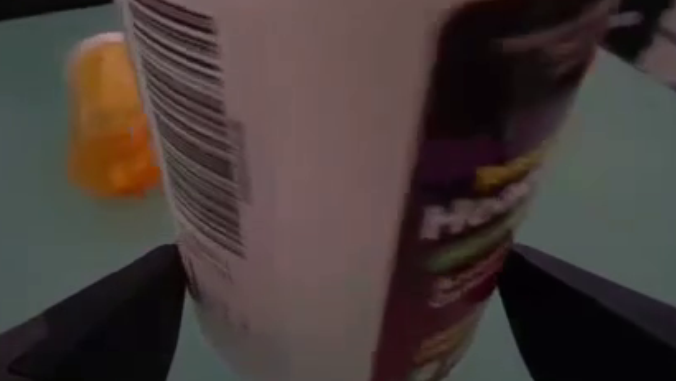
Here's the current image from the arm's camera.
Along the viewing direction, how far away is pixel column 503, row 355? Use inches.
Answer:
7.5in.
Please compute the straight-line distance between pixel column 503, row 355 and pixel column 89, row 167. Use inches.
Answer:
7.1in.
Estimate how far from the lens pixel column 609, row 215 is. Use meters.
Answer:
0.241m.
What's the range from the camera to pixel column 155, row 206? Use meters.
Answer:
0.222m.
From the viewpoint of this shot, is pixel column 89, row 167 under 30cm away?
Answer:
Yes.
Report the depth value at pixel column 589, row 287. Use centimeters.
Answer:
8.6cm.
